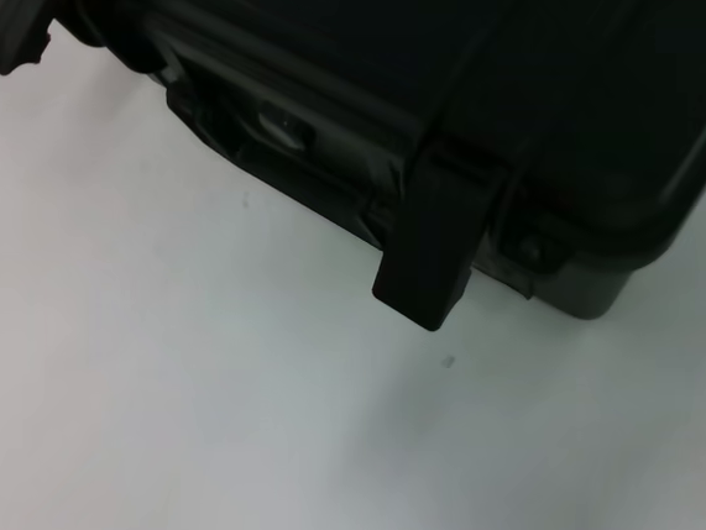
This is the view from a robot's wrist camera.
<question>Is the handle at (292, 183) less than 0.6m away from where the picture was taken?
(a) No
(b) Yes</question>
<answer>b</answer>
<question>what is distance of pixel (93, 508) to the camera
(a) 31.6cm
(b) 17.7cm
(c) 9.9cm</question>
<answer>a</answer>
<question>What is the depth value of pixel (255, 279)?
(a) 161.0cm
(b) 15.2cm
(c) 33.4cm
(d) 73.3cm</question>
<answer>c</answer>
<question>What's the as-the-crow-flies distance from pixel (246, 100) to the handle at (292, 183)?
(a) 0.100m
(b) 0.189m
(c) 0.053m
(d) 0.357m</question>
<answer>c</answer>
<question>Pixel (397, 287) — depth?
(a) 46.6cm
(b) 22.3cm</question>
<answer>b</answer>
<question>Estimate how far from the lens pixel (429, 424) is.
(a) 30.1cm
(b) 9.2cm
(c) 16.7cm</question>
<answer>a</answer>
